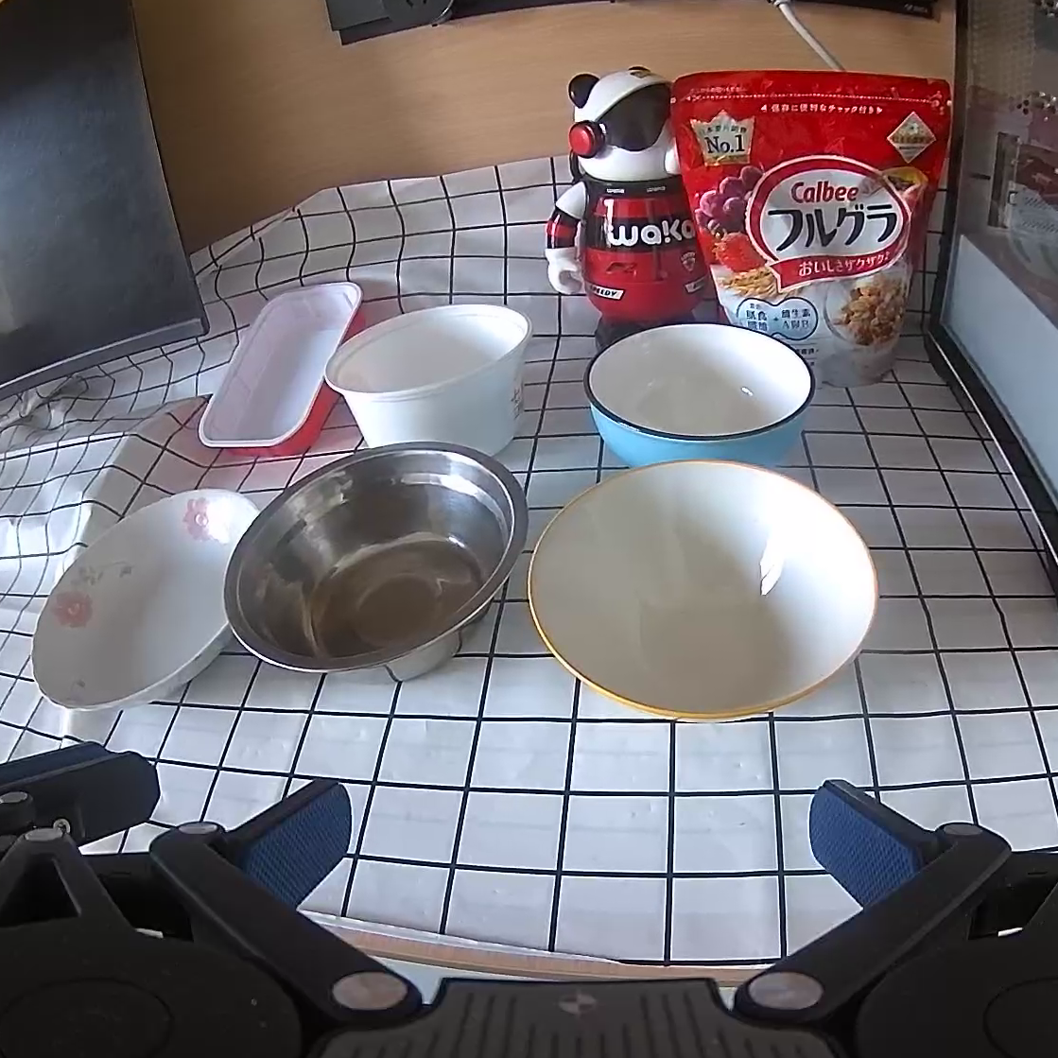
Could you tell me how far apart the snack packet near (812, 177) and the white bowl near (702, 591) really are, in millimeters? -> Approximately 329 mm.
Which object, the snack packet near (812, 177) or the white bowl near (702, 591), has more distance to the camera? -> The snack packet.
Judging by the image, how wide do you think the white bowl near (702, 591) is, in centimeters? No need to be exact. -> Approximately 15 cm.
